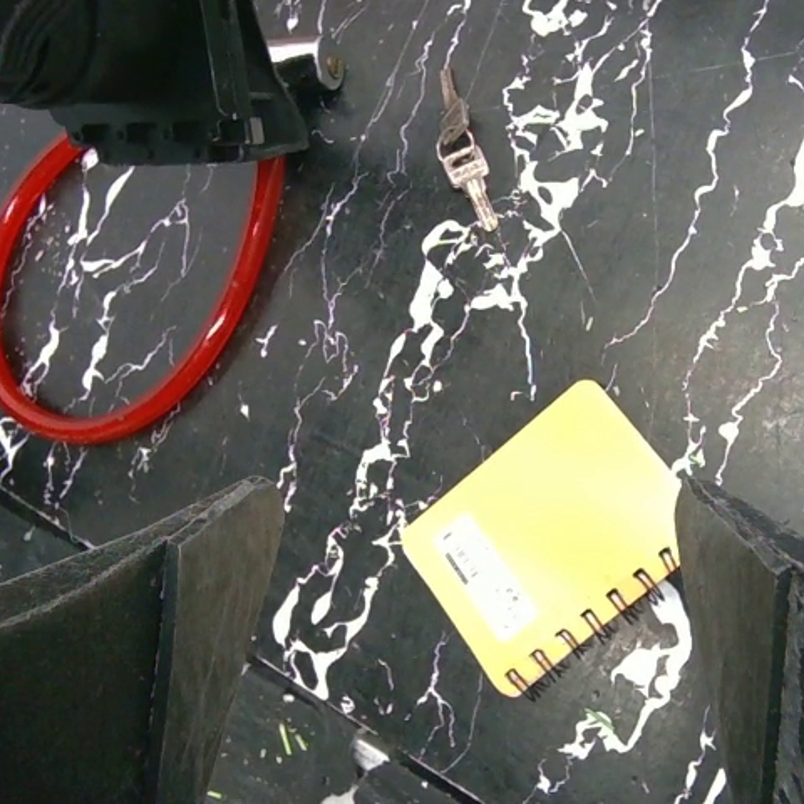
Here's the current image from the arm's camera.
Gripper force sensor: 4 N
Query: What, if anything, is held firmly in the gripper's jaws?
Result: Nothing; the jaws are open
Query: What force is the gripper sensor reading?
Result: 4 N
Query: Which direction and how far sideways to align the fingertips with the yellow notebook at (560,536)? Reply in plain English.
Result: Close to 2.8 cm to the right.
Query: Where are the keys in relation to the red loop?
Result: The keys are on the dark marbled surface, to the right of the red loop.
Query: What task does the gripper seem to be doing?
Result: It seems to be getting ready to pick up the yellow spiral notebook.
